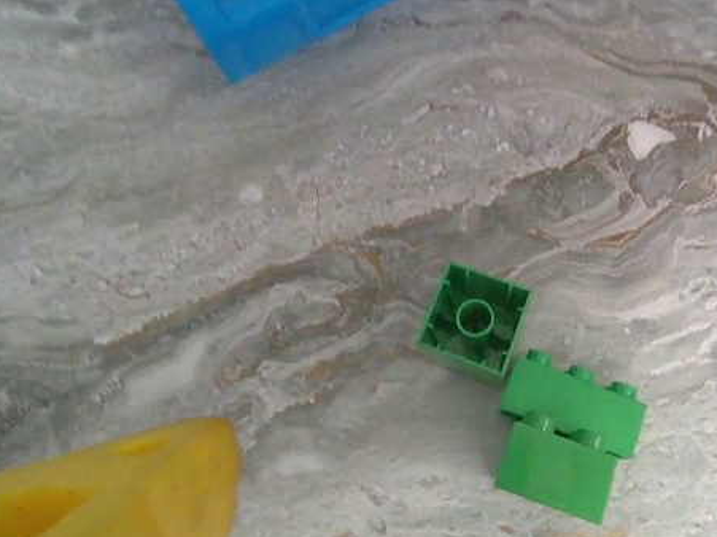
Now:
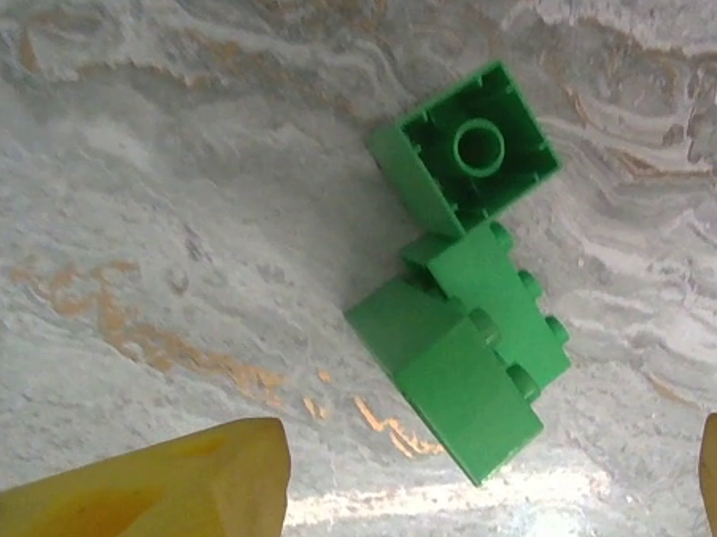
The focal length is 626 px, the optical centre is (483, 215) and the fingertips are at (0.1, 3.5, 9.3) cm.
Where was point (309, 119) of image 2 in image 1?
[389, 372]
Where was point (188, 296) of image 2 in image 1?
[389, 530]
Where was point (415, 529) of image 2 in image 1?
out of view
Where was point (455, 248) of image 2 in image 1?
[510, 386]
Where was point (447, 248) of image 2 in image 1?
[506, 389]
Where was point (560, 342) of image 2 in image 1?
[630, 396]
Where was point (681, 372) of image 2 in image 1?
out of view
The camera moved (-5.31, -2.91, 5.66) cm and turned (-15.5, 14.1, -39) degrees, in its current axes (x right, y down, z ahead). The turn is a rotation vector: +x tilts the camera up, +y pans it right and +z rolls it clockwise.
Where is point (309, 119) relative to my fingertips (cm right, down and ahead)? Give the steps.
In image 1: (389, 372)
Lens distortion: small
With the camera's turn undone = (389, 372) rotated by (15.5, -14.1, 39) degrees = (208, 64)
Parallax in x = 208 − 309 = -101 px
Pixels from centre = 208 − 483 = -275 px
Depth = (focal length × move right − pixels from centre × move ahead) / parallax = (626 × (-5.31) − (-275) × 5.66) / (-101) = (-3324.06 − (-1556.5)) / (-101) = -1767.56 / (-101) = 17.5 cm
Right of the camera = (x − centre x) × depth / focal length = (309 − 483) × 17.5 / 626 = -4.9 cm
Down from the camera = (y − centre y) × depth / focal length = (119 − 215) × 17.5 / 626 = -2.7 cm
From the fingertips = (right, down, depth) − fingertips = (-4.9, -2.7, 17.5) − (0.1, 3.5, 9.3) = (-5.0, -6.2, 8.2) cm
Between the fingers? no
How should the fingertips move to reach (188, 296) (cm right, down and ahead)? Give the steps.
In image 1: (389, 530)
Lens distortion: small
With the camera's turn undone = (389, 530) rotated by (15.5, -14.1, 39) degrees = (114, 191)
Parallax in y = 191 − 296 = -105 px
Pixels from centre = 191 − 215 = -24 px
Depth = (focal length × move down − pixels from centre × move ahead) / parallax = (626 × (-2.91) − (-24) × 5.66) / (-105) = (-1821.66 − (-135.84)) / (-105) = -1685.82 / (-105) = 16.1 cm
Right of the camera = (x − centre x) × depth / focal length = (188 − 483) × 16.1 / 626 = -7.6 cm
Down from the camera = (y − centre y) × depth / focal length = (296 − 215) × 16.1 / 626 = 2.1 cm
From the fingertips = (right, down, depth) − fingertips = (-7.6, 2.1, 16.1) − (0.1, 3.5, 9.3) = (-7.7, -1.4, 6.8) cm
Between the fingers? no
